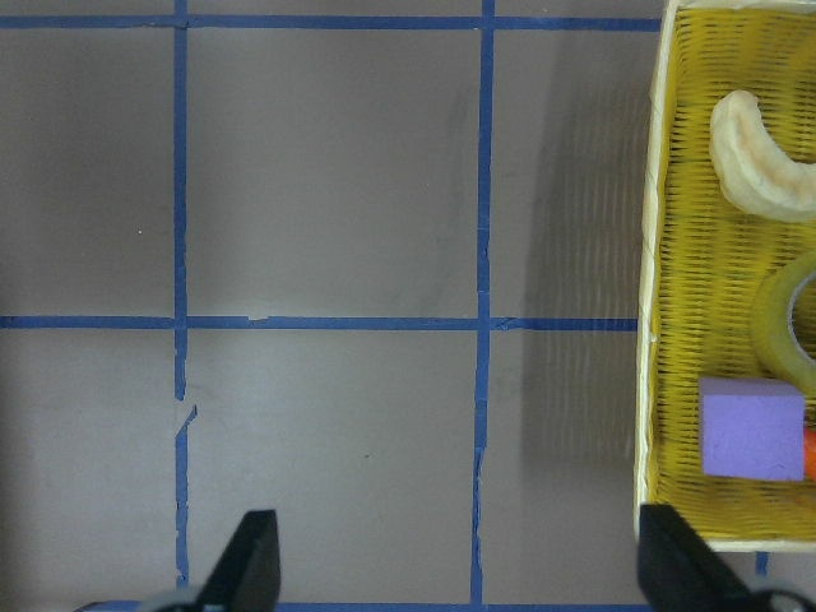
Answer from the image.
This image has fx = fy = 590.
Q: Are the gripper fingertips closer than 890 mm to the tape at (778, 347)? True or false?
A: true
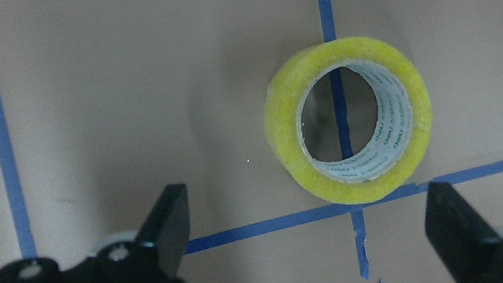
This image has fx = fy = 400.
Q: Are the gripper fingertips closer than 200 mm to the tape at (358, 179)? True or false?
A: true
